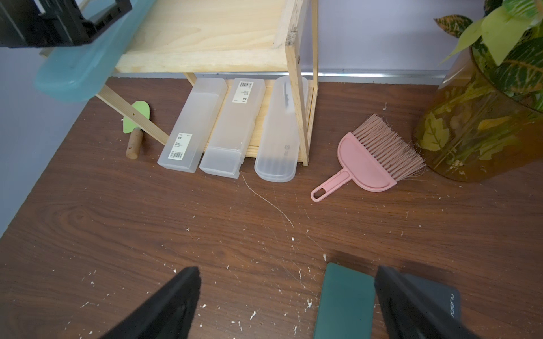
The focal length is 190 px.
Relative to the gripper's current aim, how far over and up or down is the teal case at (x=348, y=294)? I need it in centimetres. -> right 9.3, down 17.7
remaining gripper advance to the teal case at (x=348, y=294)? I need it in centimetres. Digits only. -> 10.4
